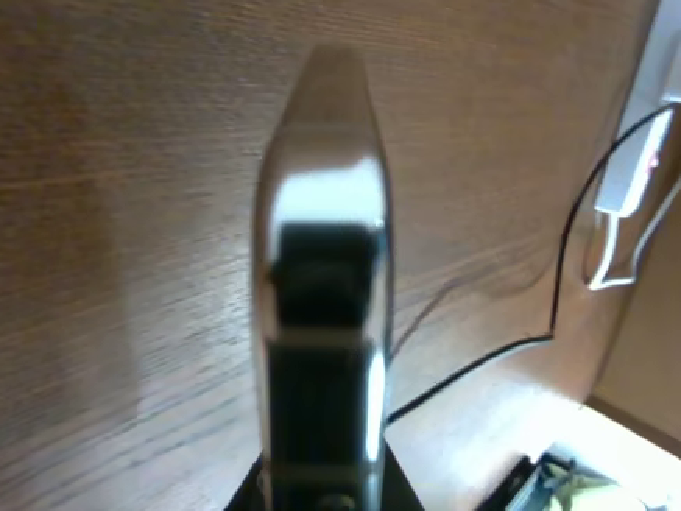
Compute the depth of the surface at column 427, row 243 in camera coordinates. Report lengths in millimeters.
251 millimeters.
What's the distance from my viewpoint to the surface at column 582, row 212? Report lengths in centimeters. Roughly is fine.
43 centimeters.
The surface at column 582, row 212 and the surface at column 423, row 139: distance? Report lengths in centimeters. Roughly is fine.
28 centimeters.
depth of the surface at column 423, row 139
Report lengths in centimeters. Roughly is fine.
22 centimeters.
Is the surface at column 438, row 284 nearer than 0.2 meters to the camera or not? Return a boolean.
False
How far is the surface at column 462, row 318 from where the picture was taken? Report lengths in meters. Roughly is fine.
0.32 meters.
